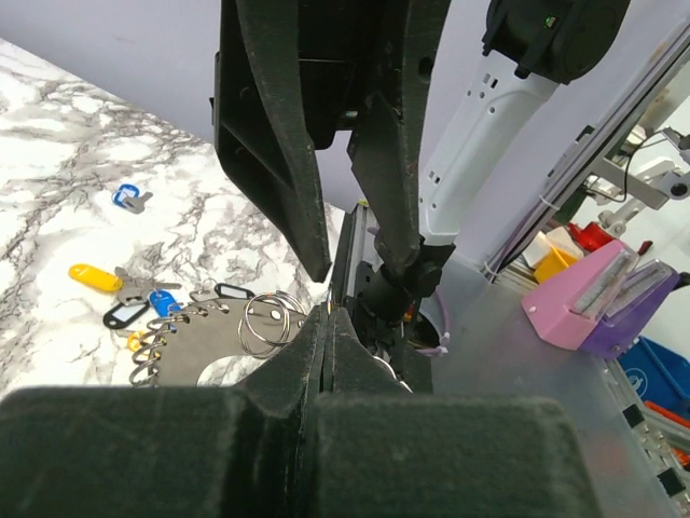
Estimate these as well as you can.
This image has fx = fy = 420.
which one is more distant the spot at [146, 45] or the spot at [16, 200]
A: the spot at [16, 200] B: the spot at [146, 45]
B
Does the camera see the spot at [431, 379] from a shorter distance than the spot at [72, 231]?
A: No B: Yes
A
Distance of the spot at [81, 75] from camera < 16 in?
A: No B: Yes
A
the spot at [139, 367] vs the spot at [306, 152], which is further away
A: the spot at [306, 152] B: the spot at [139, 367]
B
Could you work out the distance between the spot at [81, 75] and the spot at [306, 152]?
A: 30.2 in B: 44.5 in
A
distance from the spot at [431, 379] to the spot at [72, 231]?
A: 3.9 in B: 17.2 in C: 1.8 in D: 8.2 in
B
